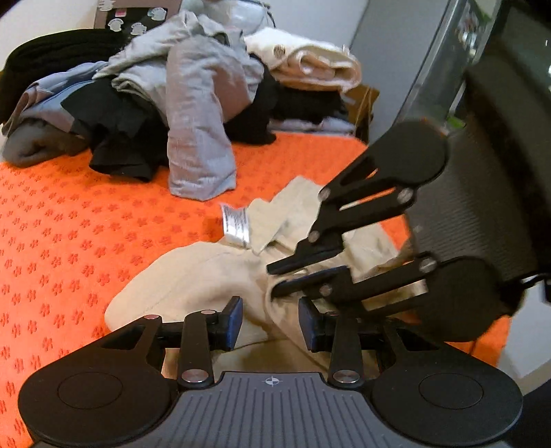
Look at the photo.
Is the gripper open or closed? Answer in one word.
Closed

Which is the far one, the spot at (112, 324) or the orange flower-patterned cloth located at (69, 241)?
the orange flower-patterned cloth located at (69, 241)

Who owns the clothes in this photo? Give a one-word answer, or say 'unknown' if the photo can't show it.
Unknown

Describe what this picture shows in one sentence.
A black robotic gripper is pinching a crumpled beige garment lying on an orange patterned cloth, with piles of other clothes in the background.

